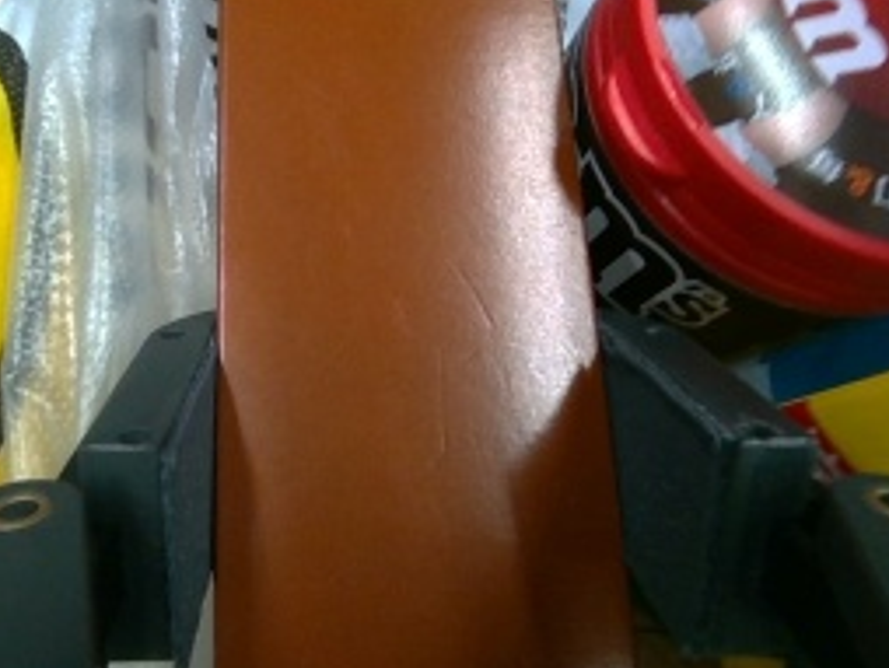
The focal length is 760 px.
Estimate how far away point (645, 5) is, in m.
0.09
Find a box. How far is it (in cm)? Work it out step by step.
Position in the image: (397, 246)
Opposite edges: (222, 314), (593, 314)
Span in pixels = 593 − 222 = 371 px
Physical span ≈ 4.2 cm
Distance = focal length × physical span / span in pixels = 760 × 4.2 / 371 = 8.6 cm
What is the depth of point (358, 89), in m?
0.09
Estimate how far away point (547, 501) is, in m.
0.08
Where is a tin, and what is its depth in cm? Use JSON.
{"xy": [827, 89], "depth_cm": 8.7}
